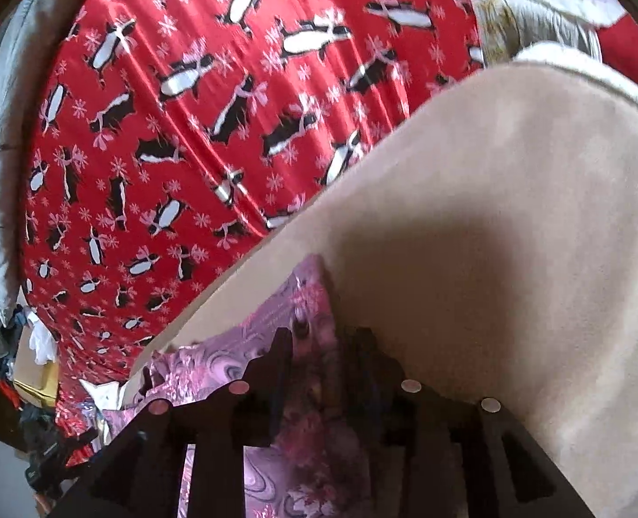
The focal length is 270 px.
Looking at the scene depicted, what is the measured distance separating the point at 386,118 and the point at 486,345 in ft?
0.654

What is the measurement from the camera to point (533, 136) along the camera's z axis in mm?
87

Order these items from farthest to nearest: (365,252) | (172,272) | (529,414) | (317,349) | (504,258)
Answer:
(172,272) > (365,252) > (317,349) > (504,258) > (529,414)

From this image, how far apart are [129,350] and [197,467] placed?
0.498m

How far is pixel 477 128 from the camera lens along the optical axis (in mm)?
111

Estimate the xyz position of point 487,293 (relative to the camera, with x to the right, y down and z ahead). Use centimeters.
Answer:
(6.3, 1.2, 8.7)

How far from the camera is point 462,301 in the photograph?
0.093 meters

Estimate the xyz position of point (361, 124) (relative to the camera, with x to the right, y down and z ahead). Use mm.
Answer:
(36, -114, 211)

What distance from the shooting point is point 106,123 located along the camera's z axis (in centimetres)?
15.2

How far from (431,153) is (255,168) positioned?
0.149 m

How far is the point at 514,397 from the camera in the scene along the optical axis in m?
0.066

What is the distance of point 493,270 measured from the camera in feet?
0.289

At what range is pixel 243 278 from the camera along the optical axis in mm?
211

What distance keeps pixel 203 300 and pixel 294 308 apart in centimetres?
14.9

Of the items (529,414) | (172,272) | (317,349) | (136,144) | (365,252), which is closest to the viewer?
(529,414)

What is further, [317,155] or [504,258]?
[317,155]

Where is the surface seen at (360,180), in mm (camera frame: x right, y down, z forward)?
(25, -48, 160)

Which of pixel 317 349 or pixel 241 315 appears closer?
pixel 317 349

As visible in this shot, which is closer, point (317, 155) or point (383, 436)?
point (383, 436)

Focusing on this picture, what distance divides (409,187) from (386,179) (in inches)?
0.72

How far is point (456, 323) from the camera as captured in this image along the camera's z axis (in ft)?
0.302

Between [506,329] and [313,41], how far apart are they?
20.9cm

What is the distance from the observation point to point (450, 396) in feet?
0.270
